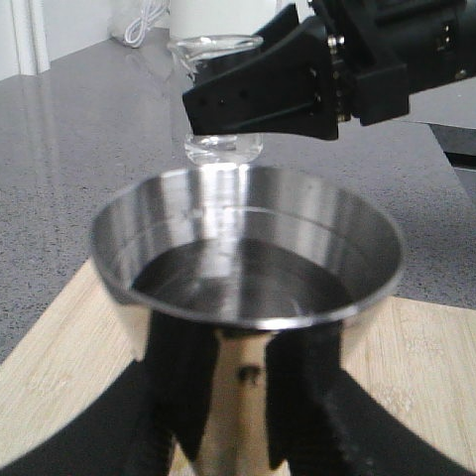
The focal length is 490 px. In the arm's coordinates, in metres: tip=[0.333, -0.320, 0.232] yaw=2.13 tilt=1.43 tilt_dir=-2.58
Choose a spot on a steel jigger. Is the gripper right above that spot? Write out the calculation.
Steel jigger: pixel (249, 297)
Going straight down, the gripper lands at: (232, 357)
Offset right in the image ≈ 0.002 m
Offset up in the image ≈ -0.008 m (measured in the arm's xy plane; from this camera angle, the point appears above the landing spot)
Image right, in the arm's axes = (cos(yaw), sin(yaw)) = (cos(2.13), sin(2.13)) = (-0.531, 0.848)
Image up, in the arm's axes = (-sin(yaw), cos(yaw)) = (-0.848, -0.531)
Move = offset right × image right + offset up × image up = 0.002 × (-0.531, 0.848) + (-0.008) × (-0.848, -0.531) = (0.006, 0.006) m
Goal = tip + move = (0.333, -0.320) + (0.006, 0.006) = (0.339, -0.314) m
Length of the move = √(0.006² + 0.006²) = 0.008 m
Lined up (within 0.02 m)? 0.008 < 0.02, so yes
